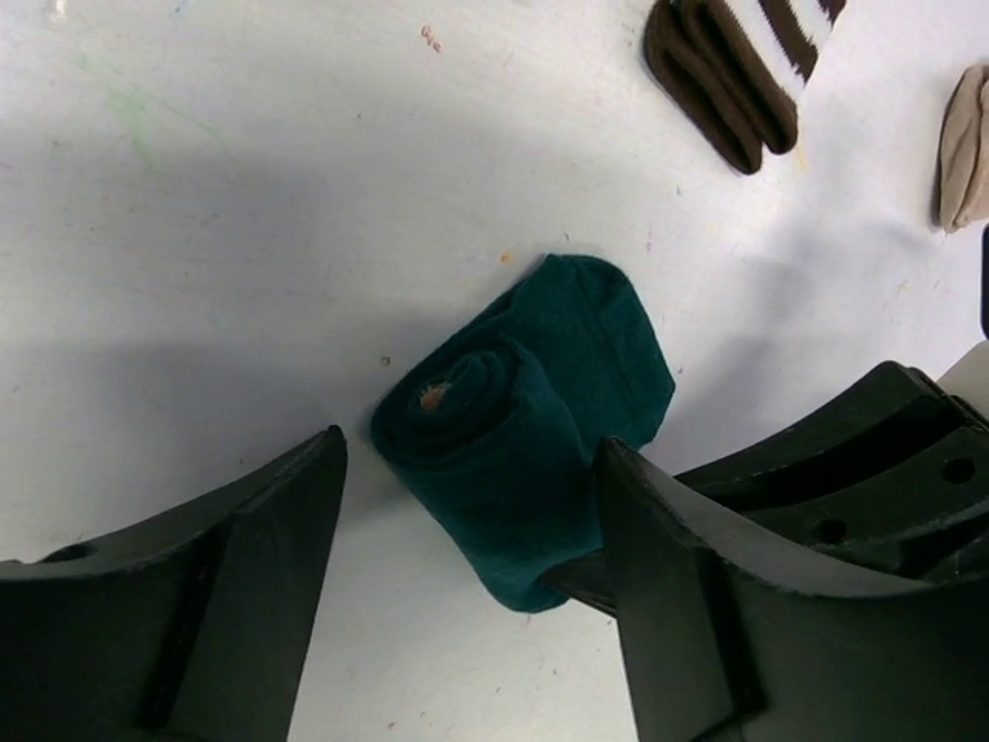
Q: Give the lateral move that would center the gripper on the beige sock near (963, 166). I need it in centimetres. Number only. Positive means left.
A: -23.2
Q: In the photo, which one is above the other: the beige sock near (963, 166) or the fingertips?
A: the beige sock near (963, 166)
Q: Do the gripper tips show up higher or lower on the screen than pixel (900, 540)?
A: higher
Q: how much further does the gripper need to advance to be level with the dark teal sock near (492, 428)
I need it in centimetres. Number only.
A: 0.5
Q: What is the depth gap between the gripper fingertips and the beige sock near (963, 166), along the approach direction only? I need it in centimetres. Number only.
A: 18.5
